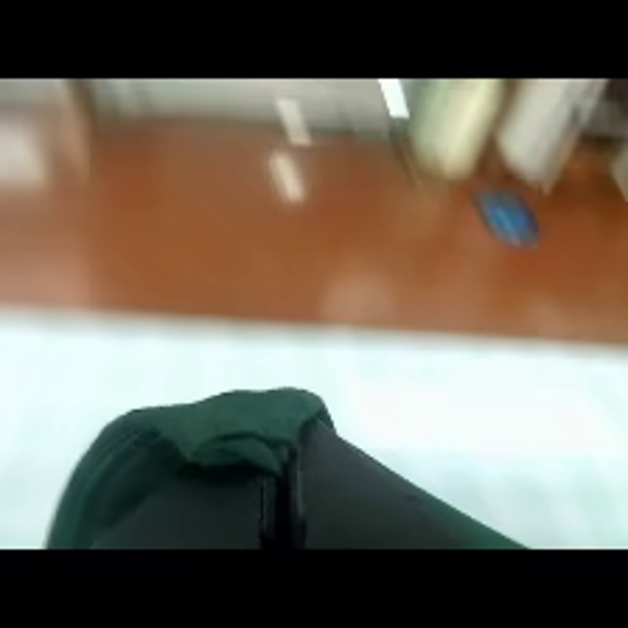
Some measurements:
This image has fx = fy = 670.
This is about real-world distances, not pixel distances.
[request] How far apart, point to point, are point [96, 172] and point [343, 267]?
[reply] 42.0 cm
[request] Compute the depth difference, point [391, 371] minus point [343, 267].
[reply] -13.8 cm
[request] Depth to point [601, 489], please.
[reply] 76.4 cm
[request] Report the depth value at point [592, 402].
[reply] 86.5 cm
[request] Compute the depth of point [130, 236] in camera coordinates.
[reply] 95.5 cm
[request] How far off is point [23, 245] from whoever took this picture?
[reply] 90.6 cm
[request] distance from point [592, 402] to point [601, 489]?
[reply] 13.8 cm
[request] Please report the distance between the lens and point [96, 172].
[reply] 105.8 cm
